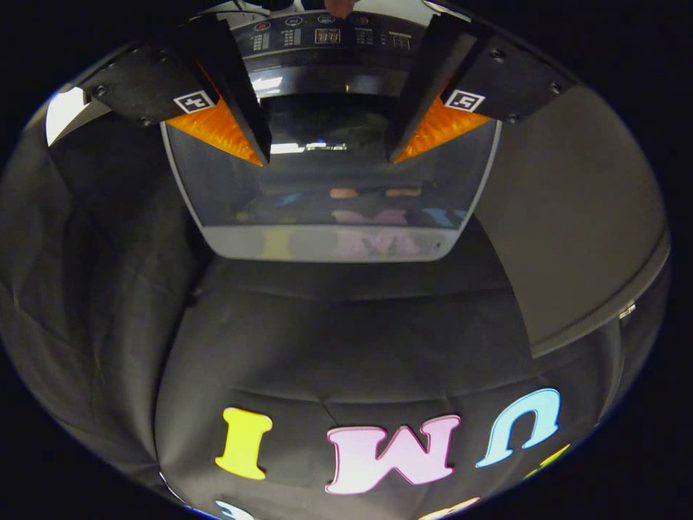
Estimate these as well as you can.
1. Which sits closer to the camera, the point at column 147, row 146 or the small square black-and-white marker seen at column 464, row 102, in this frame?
the small square black-and-white marker seen at column 464, row 102
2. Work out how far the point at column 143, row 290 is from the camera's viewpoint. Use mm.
511 mm
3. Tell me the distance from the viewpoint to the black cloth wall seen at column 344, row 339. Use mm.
599 mm
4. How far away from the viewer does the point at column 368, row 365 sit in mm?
556 mm
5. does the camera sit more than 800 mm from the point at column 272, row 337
no
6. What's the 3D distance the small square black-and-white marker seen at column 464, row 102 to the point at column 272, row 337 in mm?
677 mm
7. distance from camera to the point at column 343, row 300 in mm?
664 mm
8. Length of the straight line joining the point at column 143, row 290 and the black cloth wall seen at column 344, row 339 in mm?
622 mm
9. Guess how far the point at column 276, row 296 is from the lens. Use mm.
679 mm
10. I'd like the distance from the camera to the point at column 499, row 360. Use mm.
520 mm
